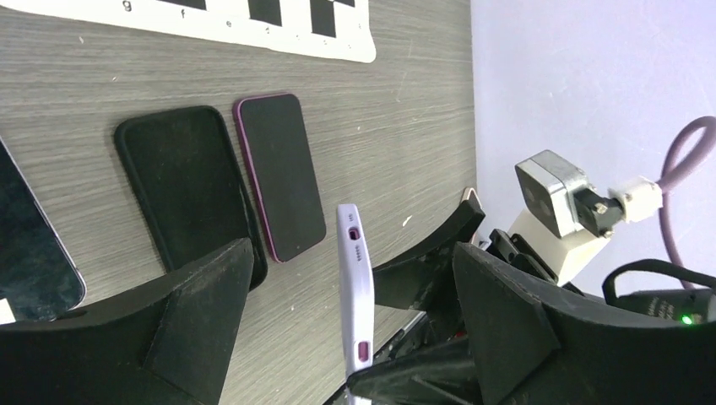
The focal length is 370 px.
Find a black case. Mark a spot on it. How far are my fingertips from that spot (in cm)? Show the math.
Where the fingertips would meet: at (350, 248), depth ≈ 14.9 cm
Black case: at (155, 158), depth ≈ 24.6 cm
Ahead = object depth - fingertip depth = 24.6 - 14.9 = 9.7 cm
Right of the fingertips ≈ -13.4 cm
Down from the fingertips ≈ -4.9 cm
Total distance = sqrt(ahead^2 + right^2 + down^2) = sqrt(9.7^2 + (-13.4)^2 + (-4.9)^2) = 17.3 cm
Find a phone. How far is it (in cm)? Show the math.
Location: (267, 114)
Opposite edges: (264, 96), (299, 253)
Size in pixels = sqrt((299 - 264)^2 + (253 - 96)^2) = 161 px
Real size ≈ 14.5 cm
Distance from the camera = focal length * real size / size in pixels = 370 * 14.5 / 161 = 33.3 cm
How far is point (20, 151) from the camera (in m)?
0.194
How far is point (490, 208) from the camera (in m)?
0.770
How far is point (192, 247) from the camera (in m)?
0.268
